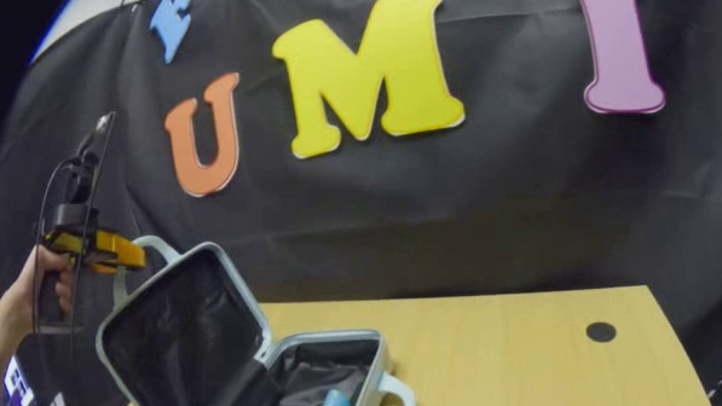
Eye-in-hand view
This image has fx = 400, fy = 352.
(1) i need the depth for the spot at column 523, row 77
Round it.
Solution: roughly 22 inches
(2) Along the viewing direction, how far away is the spot at column 286, row 172? Round it.
Solution: roughly 32 inches
(3) Is the spot at column 284, row 30 farther from the camera than the spot at column 394, row 388? (Y/N)
Solution: Y
(4) Can you estimate how far the spot at column 523, row 77 is from the spot at column 353, row 331? Round it.
Solution: roughly 21 inches
(5) In this image, is the spot at column 467, row 169 over 20 inches away from the camera? (Y/N)
Solution: Y
